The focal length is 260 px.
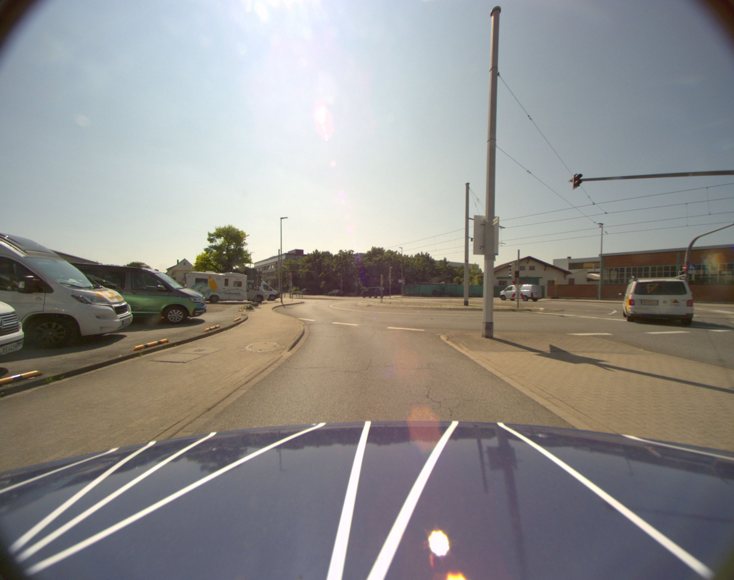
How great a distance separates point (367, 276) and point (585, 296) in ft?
147

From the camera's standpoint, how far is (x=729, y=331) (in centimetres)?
1122

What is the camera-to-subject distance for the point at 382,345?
8277 mm

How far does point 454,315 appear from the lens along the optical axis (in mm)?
15409

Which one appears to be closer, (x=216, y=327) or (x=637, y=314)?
(x=216, y=327)

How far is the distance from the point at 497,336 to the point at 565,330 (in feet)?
11.9

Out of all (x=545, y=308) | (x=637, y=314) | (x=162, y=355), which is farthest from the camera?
(x=545, y=308)

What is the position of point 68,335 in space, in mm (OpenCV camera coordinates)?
(-6587, 926, 5663)

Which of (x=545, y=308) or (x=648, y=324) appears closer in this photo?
(x=648, y=324)

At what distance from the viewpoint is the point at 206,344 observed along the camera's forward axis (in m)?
7.60

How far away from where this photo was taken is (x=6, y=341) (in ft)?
13.6

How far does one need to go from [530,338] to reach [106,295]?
44.3ft

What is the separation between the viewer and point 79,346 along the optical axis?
21.4 feet

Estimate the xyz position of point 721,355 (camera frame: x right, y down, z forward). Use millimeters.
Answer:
(9286, 1657, 6780)

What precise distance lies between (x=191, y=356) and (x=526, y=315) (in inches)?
715

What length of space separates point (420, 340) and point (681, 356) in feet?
22.2

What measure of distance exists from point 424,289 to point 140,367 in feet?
141

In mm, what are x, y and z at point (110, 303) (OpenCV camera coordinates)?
(-6683, 279, 6684)

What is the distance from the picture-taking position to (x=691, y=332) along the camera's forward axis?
10552mm

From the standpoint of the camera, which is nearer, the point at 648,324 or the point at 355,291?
the point at 648,324

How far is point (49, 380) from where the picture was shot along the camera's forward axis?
433 centimetres

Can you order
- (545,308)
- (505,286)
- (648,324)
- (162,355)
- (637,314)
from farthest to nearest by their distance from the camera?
(505,286)
(545,308)
(648,324)
(637,314)
(162,355)

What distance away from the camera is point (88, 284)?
7161mm
